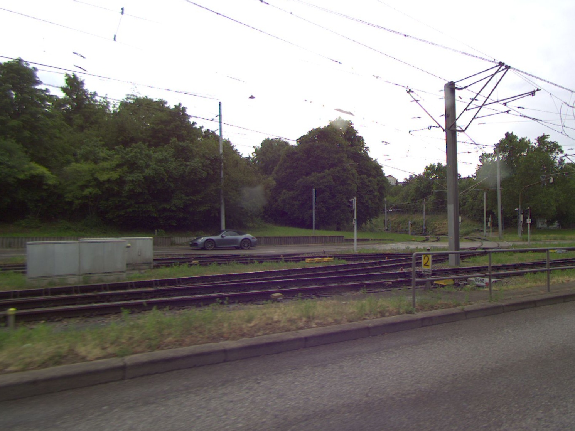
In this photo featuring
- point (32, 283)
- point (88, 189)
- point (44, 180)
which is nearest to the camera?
point (32, 283)

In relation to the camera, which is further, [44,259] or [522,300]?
[44,259]

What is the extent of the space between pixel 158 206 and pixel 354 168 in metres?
23.7

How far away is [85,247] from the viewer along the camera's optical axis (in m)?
10.5

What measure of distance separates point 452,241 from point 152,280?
1161 cm

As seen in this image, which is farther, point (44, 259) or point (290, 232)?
point (290, 232)

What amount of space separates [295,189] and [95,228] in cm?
2111

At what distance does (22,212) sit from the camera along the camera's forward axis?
26.1 metres

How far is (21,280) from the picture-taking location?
31.8ft

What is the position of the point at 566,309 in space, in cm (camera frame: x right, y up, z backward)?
(491, -160, -636)

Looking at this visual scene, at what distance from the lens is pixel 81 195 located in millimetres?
26987

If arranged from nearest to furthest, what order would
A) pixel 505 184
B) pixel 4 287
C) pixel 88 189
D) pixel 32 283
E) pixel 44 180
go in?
pixel 4 287
pixel 32 283
pixel 44 180
pixel 88 189
pixel 505 184

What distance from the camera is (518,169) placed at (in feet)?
191

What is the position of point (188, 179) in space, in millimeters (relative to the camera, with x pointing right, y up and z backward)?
(-7936, 2798, -31284)

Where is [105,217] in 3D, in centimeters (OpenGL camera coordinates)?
(-1324, -14, -2868)

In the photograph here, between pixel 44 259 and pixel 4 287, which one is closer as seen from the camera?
pixel 4 287

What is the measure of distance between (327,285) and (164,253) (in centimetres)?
1233

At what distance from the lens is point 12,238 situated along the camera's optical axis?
23067 mm

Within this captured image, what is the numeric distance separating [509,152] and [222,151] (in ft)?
171

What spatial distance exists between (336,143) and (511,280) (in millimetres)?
37353

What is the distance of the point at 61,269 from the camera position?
1022 centimetres

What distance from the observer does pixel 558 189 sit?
5788 centimetres

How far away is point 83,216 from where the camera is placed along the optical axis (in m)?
27.1
